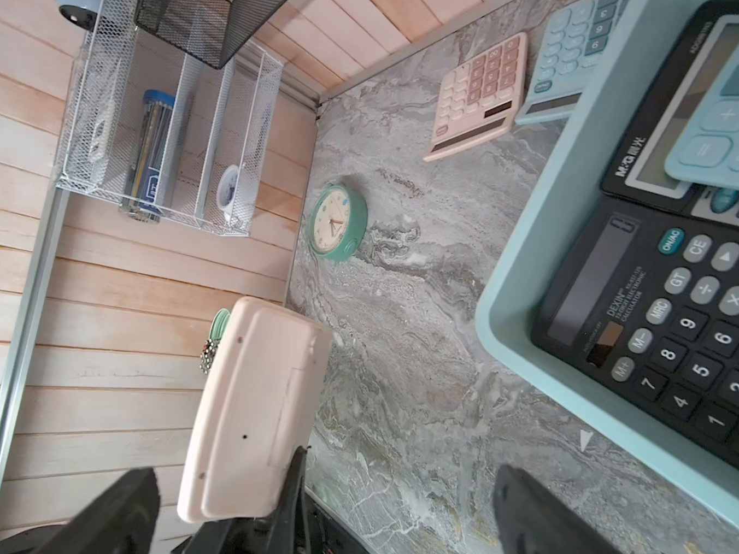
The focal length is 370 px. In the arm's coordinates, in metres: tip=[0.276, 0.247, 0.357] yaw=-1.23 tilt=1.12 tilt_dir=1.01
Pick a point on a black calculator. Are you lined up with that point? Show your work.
Black calculator: pixel (715, 318)
Where the gripper would land if it went straight down: (668, 438)
Gap right in the picture ≈ 0.056 m
Gap up in the picture ≈ 0.070 m
Picture right, in the arm's axes = (cos(yaw), sin(yaw)) = (cos(-1.23), sin(-1.23)) = (0.334, -0.942)
Picture up, in the arm's axes = (-sin(yaw), cos(yaw)) = (0.942, 0.334)
Move = gap right × picture right + gap up × picture up = 0.056 × (0.334, -0.942) + 0.070 × (0.942, 0.334) = (0.085, -0.029) m
Goal = tip + move = (0.276, 0.247) + (0.085, -0.029) = (0.361, 0.218) m
Length of the move = √(0.085² + (-0.029)²) = 0.090 m
Lined up (within 0.02 m)? 0.090 ≥ 0.02, so no
